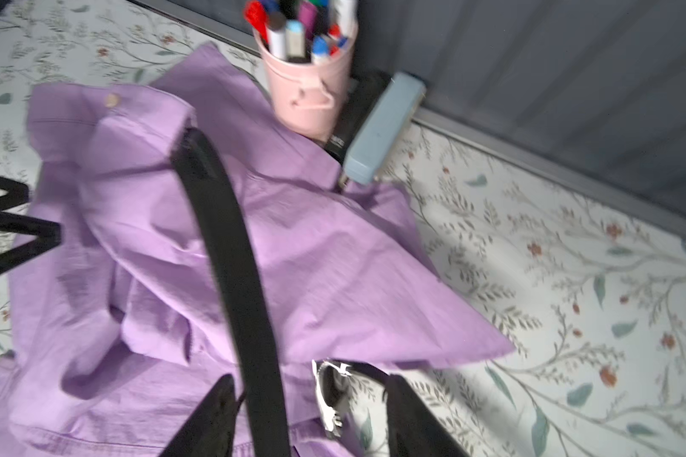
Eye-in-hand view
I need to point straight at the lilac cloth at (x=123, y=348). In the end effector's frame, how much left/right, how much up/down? Left: 170 millimetres, down: 114 millimetres.
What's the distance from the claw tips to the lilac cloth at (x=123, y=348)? 236 millimetres.
